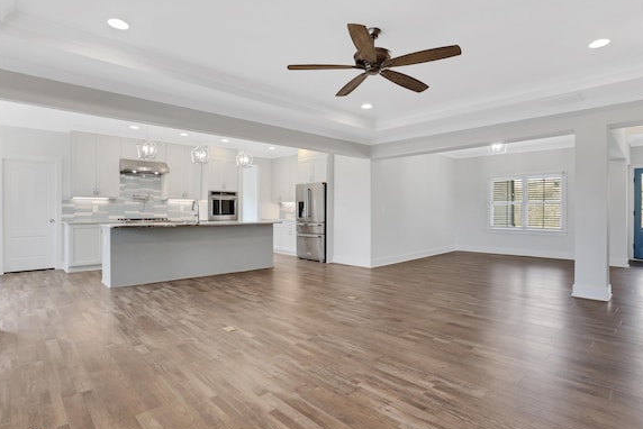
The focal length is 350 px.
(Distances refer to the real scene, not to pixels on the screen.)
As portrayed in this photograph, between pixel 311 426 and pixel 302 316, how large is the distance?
6.53ft

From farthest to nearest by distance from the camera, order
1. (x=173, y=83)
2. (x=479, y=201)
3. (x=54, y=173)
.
1. (x=479, y=201)
2. (x=54, y=173)
3. (x=173, y=83)

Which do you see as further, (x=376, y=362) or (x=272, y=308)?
(x=272, y=308)

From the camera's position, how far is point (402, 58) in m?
2.74

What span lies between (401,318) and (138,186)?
6.74 meters

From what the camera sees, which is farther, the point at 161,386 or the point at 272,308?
the point at 272,308

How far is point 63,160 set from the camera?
7.19m

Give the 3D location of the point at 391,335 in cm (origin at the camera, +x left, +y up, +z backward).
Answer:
(-68, -116, -328)

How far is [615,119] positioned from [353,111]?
11.4ft

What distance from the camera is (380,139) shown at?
660cm

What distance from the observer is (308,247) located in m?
8.17

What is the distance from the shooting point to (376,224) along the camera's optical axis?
7.24 m

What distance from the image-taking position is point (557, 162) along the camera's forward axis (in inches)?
317

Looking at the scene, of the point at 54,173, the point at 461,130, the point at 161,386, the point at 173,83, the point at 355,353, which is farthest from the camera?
the point at 54,173

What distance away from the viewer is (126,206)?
25.5 ft

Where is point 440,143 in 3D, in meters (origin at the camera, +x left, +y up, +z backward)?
(-2.04, 1.22, -5.84)

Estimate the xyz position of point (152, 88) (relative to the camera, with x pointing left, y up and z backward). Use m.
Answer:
(1.91, 1.43, -3.98)

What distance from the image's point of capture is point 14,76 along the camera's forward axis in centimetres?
344

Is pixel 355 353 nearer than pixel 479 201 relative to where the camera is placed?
Yes

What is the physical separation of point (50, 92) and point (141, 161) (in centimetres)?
416

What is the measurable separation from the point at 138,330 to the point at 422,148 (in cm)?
507

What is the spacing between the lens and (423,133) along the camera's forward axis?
19.5ft

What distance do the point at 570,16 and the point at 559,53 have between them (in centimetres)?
75
